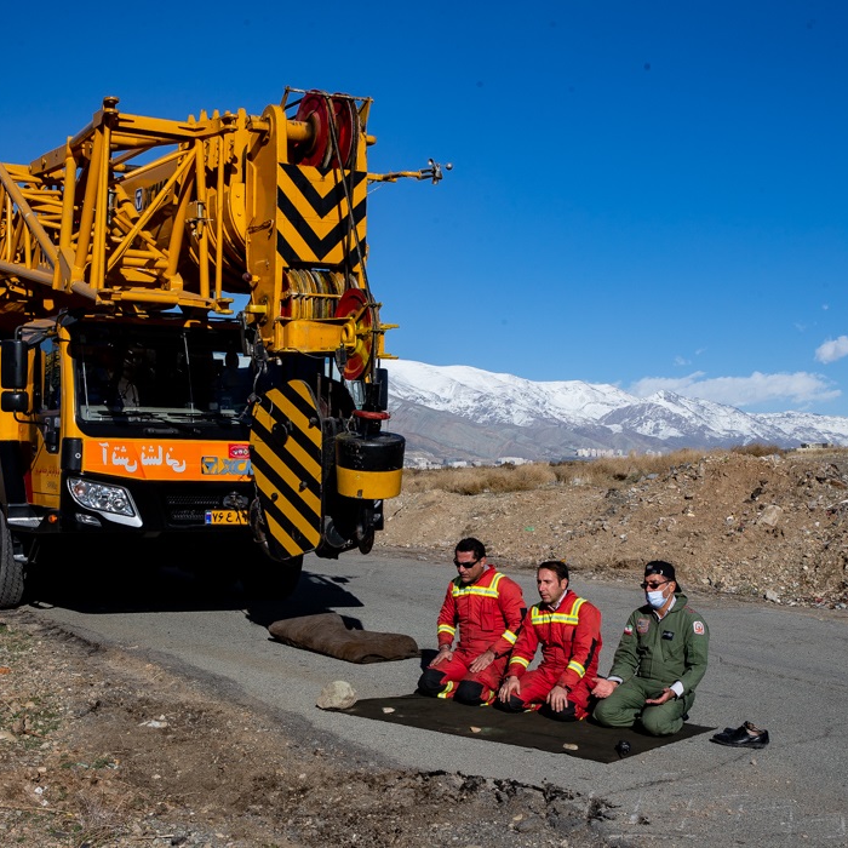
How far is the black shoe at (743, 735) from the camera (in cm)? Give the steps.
Edge pixels: (712, 736), (769, 741)
Actual size across the line of sight ≈ 32.6 cm
Size in pixels = sqrt((769 - 712)^2 + (741 - 736)^2) = 57 px
Focal length ≈ 1140 px
Distance from the camera = focal length * actual size / size in pixels = 1140 * 32.6 / 57 = 652.0 cm
